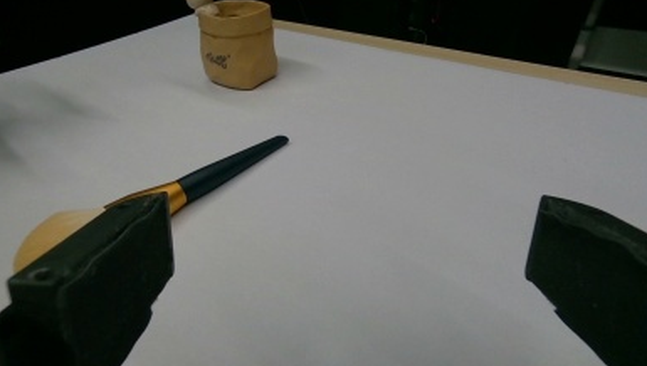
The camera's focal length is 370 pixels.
Of the brush at 200,177 and the cup at 236,44, the one in front from the camera's view is the brush.
Seen from the camera, of point 147,133 and point 407,167 the further one is point 147,133.
When point 407,46 and point 105,125 are compared by camera distance, the farther is point 407,46.
